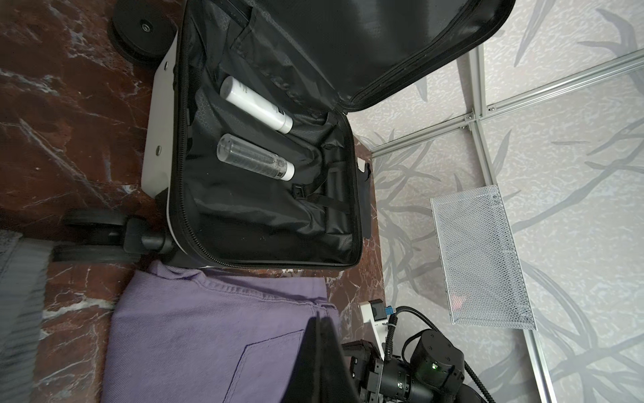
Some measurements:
Input: Is the statement 'the white tube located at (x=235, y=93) is to the left of the gripper, as the camera sees it' false or true?
Output: true
Input: In the camera image, with column numbers increasing rightward, does the white tube have a smaller or larger column number than the gripper?
Output: smaller
